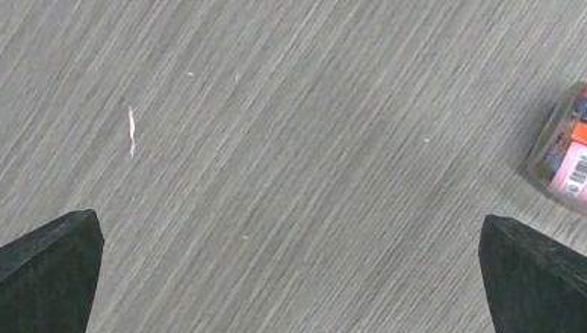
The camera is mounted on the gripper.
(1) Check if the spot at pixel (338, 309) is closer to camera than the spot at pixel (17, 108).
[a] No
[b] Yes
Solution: [b] Yes
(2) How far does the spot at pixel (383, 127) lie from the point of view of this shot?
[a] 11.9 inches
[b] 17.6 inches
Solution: [a] 11.9 inches
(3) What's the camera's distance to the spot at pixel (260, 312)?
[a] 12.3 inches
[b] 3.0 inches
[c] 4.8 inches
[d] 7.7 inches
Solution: [a] 12.3 inches
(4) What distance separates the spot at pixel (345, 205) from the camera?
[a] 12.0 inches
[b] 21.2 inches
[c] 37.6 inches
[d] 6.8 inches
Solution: [a] 12.0 inches
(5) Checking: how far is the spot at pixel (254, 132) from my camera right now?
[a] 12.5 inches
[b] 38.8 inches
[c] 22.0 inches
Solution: [a] 12.5 inches
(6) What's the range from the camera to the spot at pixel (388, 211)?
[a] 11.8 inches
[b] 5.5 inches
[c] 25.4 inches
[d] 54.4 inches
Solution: [a] 11.8 inches
